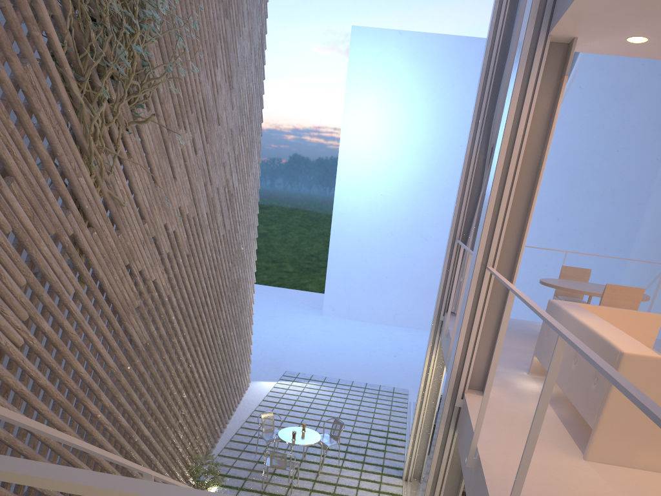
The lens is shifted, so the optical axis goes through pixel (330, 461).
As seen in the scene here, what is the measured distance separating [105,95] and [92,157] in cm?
20

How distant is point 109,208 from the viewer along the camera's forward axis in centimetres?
211

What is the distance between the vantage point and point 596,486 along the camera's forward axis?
1509mm

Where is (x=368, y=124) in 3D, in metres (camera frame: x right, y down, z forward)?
(0.62, -5.51, 8.70)

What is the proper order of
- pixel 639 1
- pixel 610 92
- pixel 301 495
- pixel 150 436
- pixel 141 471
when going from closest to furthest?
pixel 141 471, pixel 639 1, pixel 150 436, pixel 301 495, pixel 610 92

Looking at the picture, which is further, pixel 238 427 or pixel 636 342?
pixel 238 427

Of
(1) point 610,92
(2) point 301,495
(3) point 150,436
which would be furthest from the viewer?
(1) point 610,92

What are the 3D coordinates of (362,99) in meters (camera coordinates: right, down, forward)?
(0.52, -5.84, 8.57)

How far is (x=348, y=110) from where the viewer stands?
866 centimetres

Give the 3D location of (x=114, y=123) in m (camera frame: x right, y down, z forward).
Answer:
(-0.83, -1.29, 2.03)

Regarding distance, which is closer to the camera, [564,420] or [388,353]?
[564,420]

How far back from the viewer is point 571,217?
8.83 metres

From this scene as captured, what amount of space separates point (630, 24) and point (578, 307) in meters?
0.95

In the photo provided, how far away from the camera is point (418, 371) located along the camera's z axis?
748cm

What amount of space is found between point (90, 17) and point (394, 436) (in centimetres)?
400

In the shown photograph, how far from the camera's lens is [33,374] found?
5.55ft

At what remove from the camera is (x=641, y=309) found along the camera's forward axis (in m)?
4.82

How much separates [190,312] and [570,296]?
2544 millimetres

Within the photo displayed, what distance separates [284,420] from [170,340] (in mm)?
2167

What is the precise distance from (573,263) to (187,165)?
8097 mm

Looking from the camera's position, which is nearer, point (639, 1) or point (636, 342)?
point (639, 1)

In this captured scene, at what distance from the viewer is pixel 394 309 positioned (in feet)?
32.5

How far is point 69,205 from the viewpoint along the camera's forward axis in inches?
70.6
